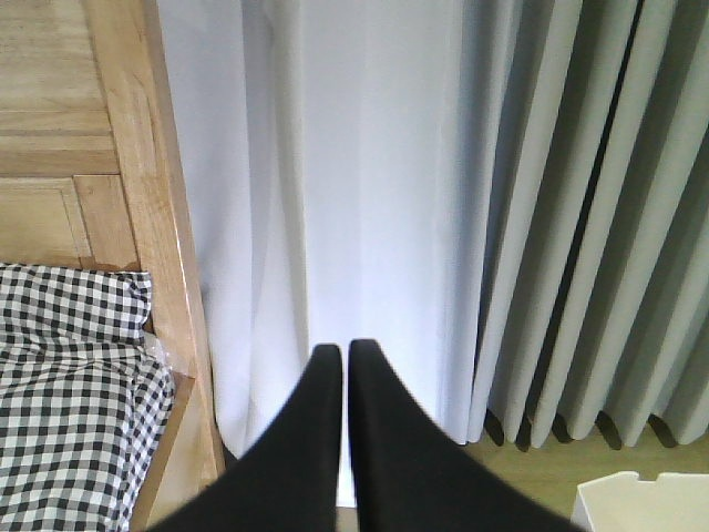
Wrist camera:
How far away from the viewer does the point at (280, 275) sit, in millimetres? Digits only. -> 893
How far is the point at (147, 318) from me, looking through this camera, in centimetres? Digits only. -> 82.1
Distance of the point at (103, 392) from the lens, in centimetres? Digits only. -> 65.4
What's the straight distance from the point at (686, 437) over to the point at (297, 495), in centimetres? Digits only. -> 145.4
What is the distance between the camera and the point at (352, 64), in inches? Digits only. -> 30.2
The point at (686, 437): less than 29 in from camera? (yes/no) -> No
